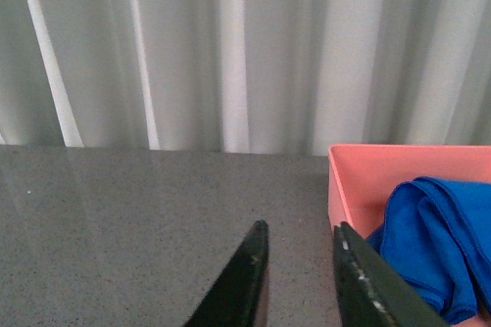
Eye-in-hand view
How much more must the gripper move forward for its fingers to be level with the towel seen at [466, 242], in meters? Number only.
0.233
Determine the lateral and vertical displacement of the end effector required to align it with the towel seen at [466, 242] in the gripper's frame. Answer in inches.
8.4 to the right, 9.0 down
